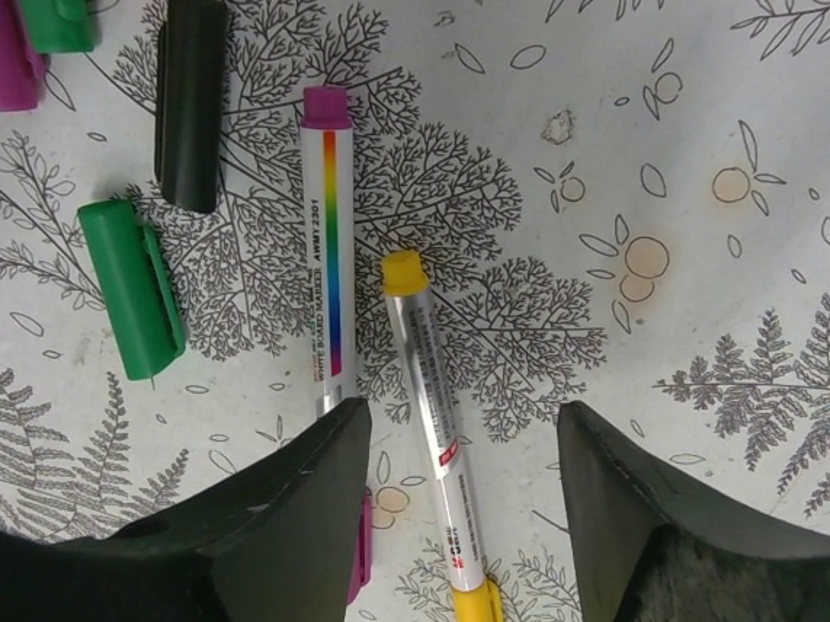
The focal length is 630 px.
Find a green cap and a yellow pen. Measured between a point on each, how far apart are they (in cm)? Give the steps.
Green cap: at (133, 278), depth ≈ 14.1 cm
Yellow pen: at (407, 285), depth ≈ 14.3 cm
Difference in the image plane ≈ 6.2 cm
Depth difference = 14.3 - 14.1 = 0.2 cm
Distance = sqrt(difference in the image plane^2 + depth difference^2) = sqrt(6.2^2 + 0.2^2) = 6.2 cm
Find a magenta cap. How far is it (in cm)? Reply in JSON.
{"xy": [5, 67], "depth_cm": 12.3}
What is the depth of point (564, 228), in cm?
14.5
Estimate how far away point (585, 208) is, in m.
0.14
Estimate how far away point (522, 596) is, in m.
0.19
